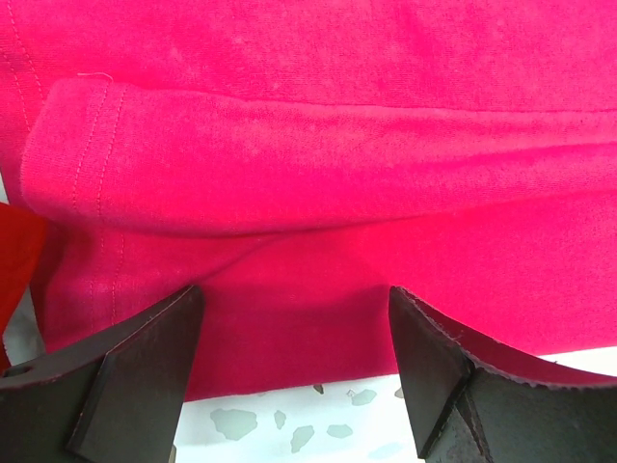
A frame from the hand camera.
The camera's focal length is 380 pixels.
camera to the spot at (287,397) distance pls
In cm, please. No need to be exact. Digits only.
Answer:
16
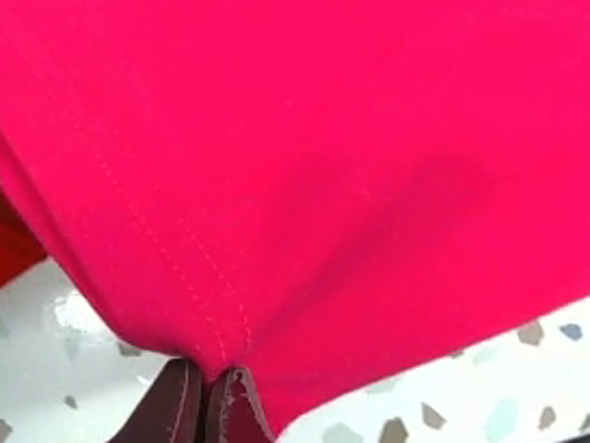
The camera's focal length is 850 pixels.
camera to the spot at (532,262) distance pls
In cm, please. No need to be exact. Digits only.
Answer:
26
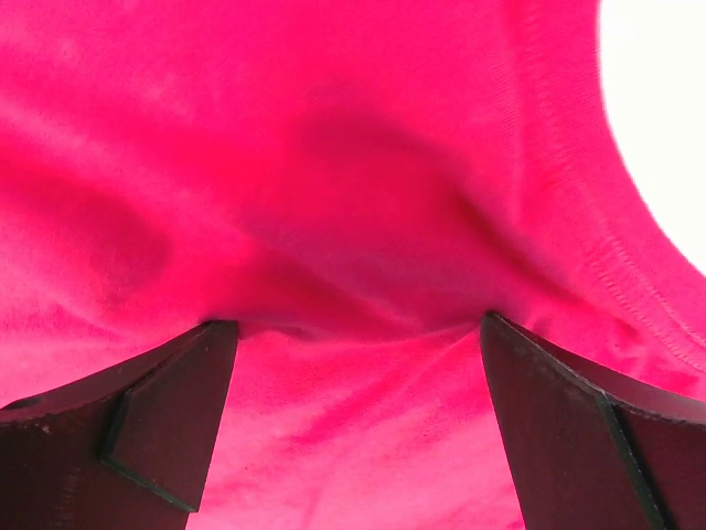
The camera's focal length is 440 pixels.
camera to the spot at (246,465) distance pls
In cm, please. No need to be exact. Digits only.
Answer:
18
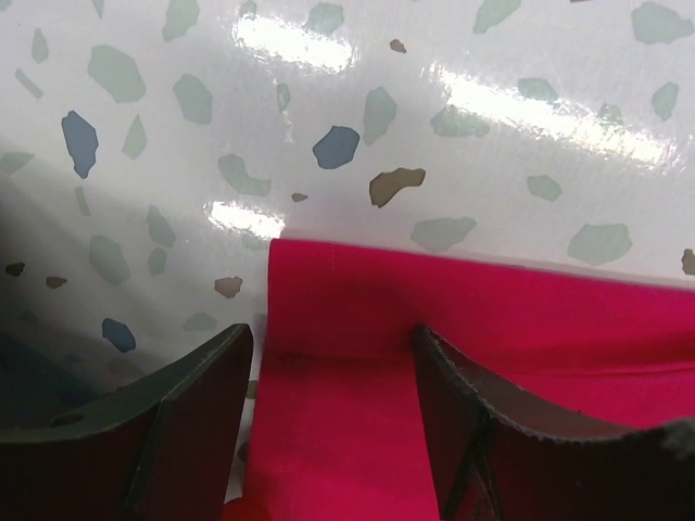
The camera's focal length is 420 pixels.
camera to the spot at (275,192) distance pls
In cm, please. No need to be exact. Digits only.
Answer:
14
